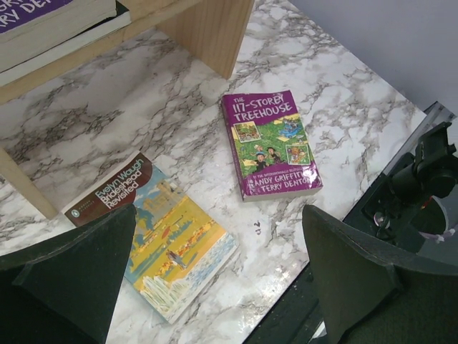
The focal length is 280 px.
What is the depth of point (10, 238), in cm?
34.3
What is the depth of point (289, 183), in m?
0.445
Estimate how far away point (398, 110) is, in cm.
63.8
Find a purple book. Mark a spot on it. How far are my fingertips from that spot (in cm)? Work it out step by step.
Where the fingertips would meet: at (218, 211), depth ≈ 14.9 cm
Purple book: at (275, 166), depth ≈ 45.4 cm
Ahead = object depth - fingertip depth = 45.4 - 14.9 = 30.5 cm
Right of the fingertips ≈ 7.9 cm
Down from the fingertips ≈ -3.3 cm
Total distance = √(ahead² + right² + down²) = √(30.5² + 7.9² + (-3.3)²) = 31.7 cm
